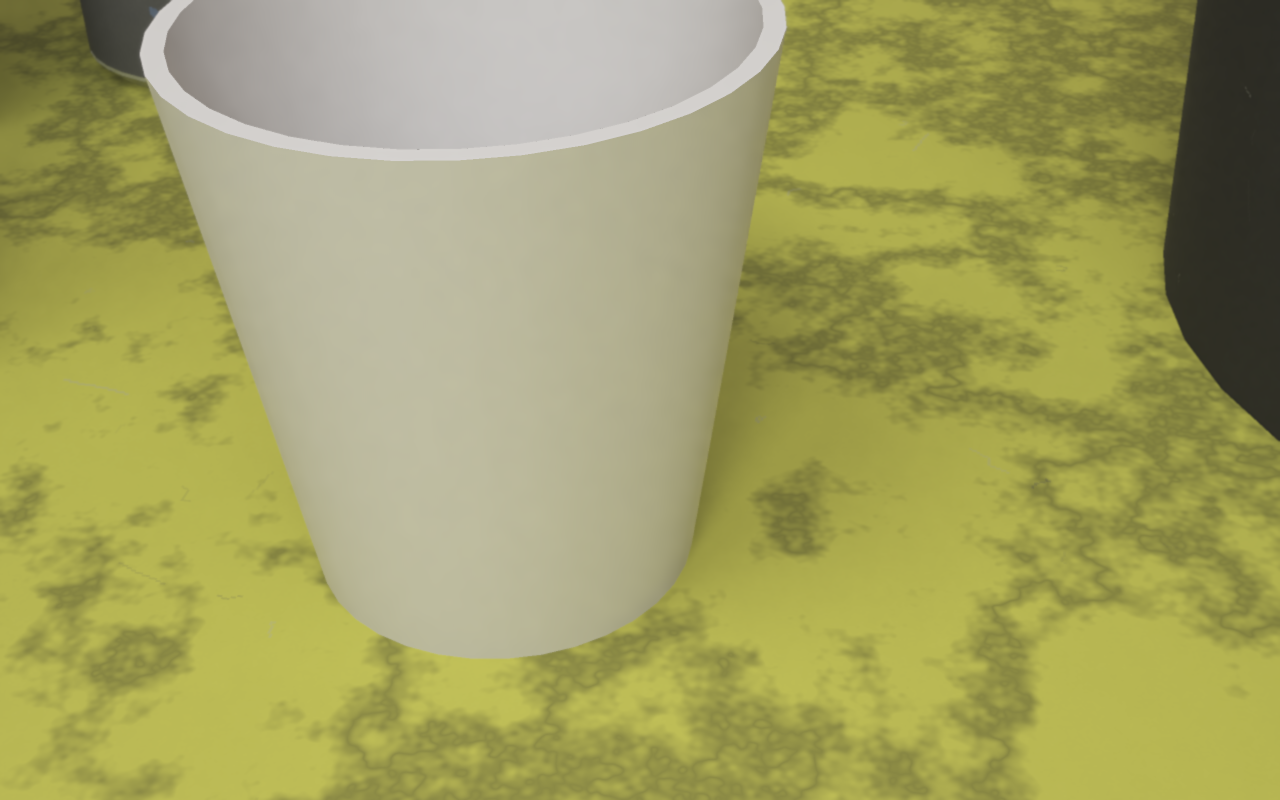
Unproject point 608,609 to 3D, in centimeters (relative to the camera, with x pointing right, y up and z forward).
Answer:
(-0.5, -3.1, 25.9)

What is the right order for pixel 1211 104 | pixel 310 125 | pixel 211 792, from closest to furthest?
pixel 211 792 → pixel 310 125 → pixel 1211 104

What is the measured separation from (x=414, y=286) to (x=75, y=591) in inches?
3.83

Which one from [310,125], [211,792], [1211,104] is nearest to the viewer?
[211,792]

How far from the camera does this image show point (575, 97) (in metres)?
0.278

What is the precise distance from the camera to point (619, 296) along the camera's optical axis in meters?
0.220

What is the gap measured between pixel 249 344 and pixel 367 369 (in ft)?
0.081

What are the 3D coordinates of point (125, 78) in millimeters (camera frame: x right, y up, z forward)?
(-128, 80, 436)

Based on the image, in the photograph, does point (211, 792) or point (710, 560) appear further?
point (710, 560)

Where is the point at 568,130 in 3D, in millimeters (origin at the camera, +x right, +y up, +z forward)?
(-11, 43, 280)

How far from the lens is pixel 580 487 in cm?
23.9

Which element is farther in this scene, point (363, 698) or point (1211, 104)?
point (1211, 104)

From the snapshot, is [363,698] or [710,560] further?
[710,560]

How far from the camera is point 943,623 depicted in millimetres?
264

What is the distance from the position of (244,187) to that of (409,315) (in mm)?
25

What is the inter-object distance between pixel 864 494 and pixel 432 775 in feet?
0.297

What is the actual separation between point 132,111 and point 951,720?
0.883ft

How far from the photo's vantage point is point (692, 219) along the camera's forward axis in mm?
221

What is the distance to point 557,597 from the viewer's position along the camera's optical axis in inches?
9.94

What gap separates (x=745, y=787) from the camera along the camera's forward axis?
9.33 inches

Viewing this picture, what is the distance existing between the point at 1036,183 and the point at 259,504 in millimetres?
187

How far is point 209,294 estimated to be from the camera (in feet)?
1.148

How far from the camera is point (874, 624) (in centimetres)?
26.4
